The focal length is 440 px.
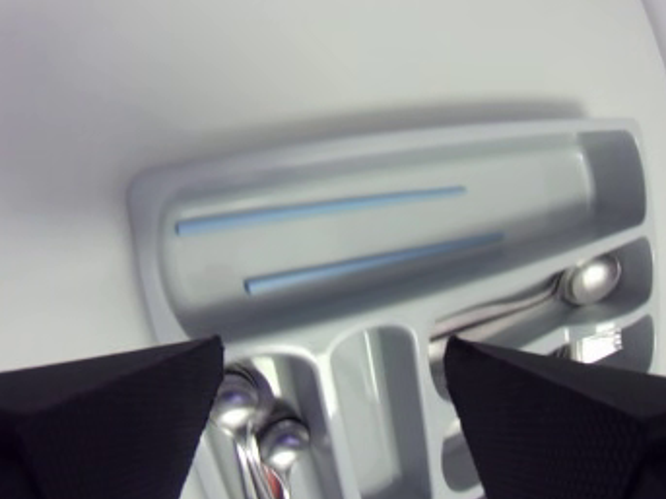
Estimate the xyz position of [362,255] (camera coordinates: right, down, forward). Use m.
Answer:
(0.017, 0.003, 0.251)

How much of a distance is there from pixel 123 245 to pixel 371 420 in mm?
167

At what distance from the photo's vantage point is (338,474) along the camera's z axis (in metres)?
0.205

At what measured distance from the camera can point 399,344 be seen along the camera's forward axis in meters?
0.222

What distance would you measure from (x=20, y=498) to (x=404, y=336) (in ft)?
0.638

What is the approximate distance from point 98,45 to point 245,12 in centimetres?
8.6

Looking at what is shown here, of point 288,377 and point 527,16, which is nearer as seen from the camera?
point 288,377

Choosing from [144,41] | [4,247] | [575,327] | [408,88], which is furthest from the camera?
[575,327]

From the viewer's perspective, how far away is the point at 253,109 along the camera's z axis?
227mm

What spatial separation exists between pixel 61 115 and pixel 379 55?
0.621ft

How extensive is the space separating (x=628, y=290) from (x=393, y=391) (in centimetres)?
22.3

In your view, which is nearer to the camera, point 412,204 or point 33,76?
point 33,76

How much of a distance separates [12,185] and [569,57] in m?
0.430

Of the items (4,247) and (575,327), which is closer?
(4,247)

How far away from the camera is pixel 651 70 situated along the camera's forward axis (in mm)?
401

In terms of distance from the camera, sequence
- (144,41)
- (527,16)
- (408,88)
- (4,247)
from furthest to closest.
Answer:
(527,16) > (408,88) > (144,41) > (4,247)

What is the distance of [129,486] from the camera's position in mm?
65

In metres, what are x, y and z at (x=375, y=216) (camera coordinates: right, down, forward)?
(0.025, -0.019, 0.254)

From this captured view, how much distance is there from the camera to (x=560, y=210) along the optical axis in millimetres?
317

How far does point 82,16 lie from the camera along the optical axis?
0.188m

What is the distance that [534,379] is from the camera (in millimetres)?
70

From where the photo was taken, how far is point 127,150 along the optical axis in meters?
0.202

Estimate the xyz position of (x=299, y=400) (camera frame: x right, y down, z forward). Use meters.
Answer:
(-0.018, 0.081, 0.226)
